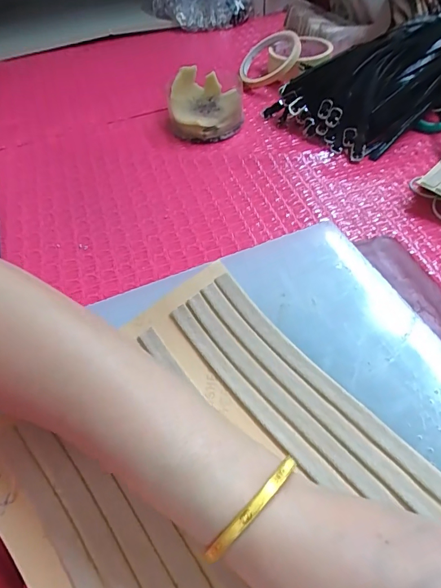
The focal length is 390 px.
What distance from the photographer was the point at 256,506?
0.149 m

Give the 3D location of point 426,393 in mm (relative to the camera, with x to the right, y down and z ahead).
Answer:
(122, 59, 234)

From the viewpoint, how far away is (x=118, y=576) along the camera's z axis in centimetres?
18.8

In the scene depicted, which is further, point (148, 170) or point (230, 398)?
point (148, 170)

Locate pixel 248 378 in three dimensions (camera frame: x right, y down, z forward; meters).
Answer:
(0.018, 0.053, 0.244)

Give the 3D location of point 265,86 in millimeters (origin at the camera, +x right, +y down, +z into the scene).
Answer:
(64, -292, 555)

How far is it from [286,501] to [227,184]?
344 mm

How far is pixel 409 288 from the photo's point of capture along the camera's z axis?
12.07 inches

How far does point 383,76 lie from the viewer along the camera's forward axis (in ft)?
1.422

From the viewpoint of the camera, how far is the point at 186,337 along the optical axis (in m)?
0.251

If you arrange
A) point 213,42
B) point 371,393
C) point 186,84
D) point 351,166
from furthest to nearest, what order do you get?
point 213,42
point 186,84
point 351,166
point 371,393

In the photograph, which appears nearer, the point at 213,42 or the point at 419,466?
the point at 419,466

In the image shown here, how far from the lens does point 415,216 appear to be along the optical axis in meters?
0.385

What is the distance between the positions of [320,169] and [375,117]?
0.080 meters

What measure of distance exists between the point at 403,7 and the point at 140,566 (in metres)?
0.761

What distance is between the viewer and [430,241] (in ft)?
1.192

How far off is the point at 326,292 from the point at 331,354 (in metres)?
0.050

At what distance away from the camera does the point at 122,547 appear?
0.194 meters

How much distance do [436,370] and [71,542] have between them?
0.742 feet

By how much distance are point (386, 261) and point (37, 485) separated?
0.292 m

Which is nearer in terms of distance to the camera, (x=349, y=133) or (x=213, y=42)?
(x=349, y=133)

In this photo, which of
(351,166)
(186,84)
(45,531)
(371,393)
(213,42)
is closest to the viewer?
(45,531)

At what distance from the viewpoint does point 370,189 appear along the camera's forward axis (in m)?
0.415
